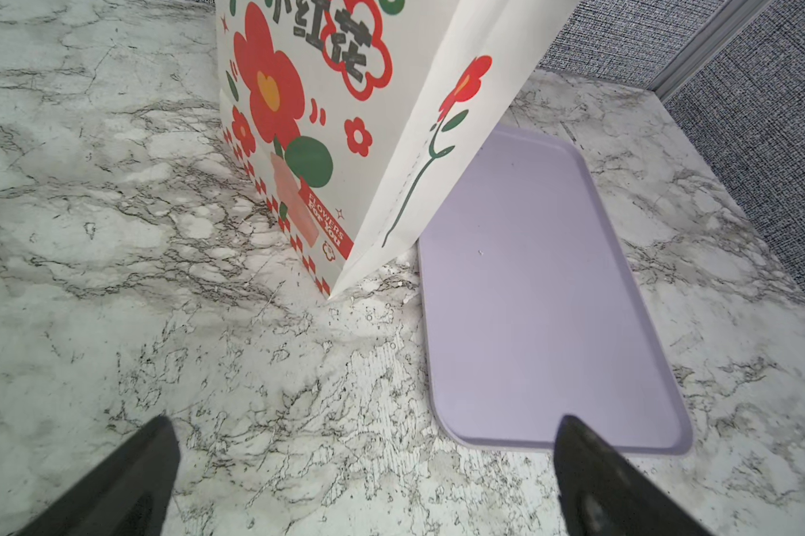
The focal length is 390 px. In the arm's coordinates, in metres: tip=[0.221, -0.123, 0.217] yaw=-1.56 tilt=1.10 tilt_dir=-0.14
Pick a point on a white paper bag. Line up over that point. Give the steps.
White paper bag: pixel (382, 52)
Where the gripper would land: (271, 487)
Error right in the image ≈ 0.012 m
Error up in the image ≈ 0.153 m
Image right, in the arm's axes = (cos(yaw), sin(yaw)) = (cos(-1.56), sin(-1.56)) = (0.011, -1.000)
Image up, in the arm's axes = (-sin(yaw), cos(yaw)) = (1.000, 0.011)
Move = error right * image right + error up * image up = 0.012 * (0.011, -1.000) + 0.153 * (1.000, 0.011) = (0.153, -0.010) m
New position = tip + move = (0.221, -0.123) + (0.153, -0.010) = (0.374, -0.133) m
Length of the move = sqrt(0.153^2 + (-0.010)^2) = 0.153 m
Lined up before moving (within 0.02 m)? 0.153 >= 0.02, so no
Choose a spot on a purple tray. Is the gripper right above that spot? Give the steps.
Purple tray: pixel (543, 344)
Where the gripper would land: (271, 487)
Error right in the image ≈ 0.249 m
Error up in the image ≈ 0.110 m
Image right, in the arm's axes = (cos(yaw), sin(yaw)) = (cos(-1.56), sin(-1.56)) = (0.011, -1.000)
Image up, in the arm's axes = (-sin(yaw), cos(yaw)) = (1.000, 0.011)
Move = error right * image right + error up * image up = 0.249 * (0.011, -1.000) + 0.110 * (1.000, 0.011) = (0.113, -0.248) m
New position = tip + move = (0.221, -0.123) + (0.113, -0.248) = (0.334, -0.371) m
Length of the move = sqrt(0.113^2 + (-0.248)^2) = 0.273 m
Lined up (within 0.02 m)? 0.273 >= 0.02, so no
